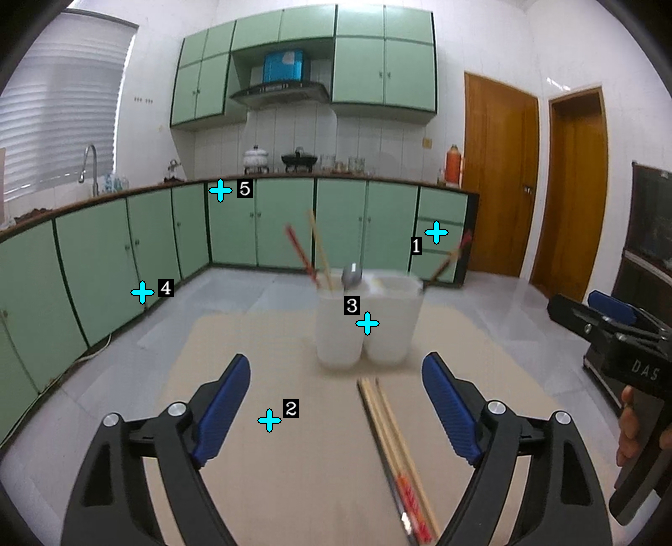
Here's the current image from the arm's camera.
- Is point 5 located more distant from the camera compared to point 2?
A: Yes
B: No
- A
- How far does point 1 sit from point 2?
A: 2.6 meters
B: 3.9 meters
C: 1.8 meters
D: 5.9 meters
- C
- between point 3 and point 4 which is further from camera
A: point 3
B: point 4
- B
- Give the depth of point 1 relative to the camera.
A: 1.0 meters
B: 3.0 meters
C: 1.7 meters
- C
